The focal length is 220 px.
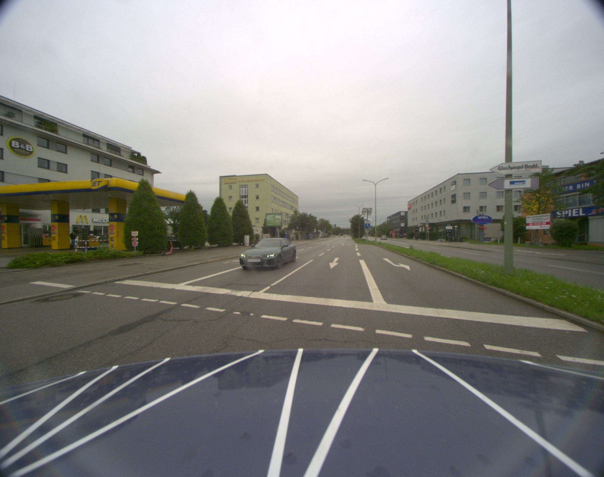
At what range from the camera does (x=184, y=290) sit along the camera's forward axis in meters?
7.11

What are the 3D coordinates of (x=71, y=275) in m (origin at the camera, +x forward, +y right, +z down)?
(9.21, -9.59, 1.53)

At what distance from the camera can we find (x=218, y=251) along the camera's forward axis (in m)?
20.9

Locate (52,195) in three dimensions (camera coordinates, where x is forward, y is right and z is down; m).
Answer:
(17.52, -19.81, -3.39)

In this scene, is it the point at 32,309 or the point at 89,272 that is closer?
the point at 32,309

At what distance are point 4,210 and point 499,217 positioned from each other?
7827 cm

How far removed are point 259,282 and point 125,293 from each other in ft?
13.5

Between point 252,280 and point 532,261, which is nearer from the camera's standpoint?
point 252,280

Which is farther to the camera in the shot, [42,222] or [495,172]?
[42,222]

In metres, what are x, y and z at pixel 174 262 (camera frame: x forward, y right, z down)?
(13.32, -7.67, 1.48)

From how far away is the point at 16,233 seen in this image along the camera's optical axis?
22651 mm

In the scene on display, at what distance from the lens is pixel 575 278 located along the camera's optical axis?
867cm

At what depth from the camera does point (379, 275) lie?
29.2 feet

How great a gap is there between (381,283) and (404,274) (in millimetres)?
2072

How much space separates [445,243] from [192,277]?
41.6 meters

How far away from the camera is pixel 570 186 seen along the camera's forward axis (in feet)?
91.1

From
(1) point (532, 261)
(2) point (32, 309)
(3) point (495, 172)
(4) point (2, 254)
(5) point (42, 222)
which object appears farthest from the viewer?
(5) point (42, 222)

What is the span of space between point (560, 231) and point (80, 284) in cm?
3500

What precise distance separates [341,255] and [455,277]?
10.1 metres

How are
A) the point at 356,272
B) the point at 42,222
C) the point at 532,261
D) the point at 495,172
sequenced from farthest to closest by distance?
the point at 42,222, the point at 532,261, the point at 356,272, the point at 495,172

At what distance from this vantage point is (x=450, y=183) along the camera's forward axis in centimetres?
5519

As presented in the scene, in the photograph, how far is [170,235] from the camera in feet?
56.3

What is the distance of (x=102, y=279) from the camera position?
8.64 m
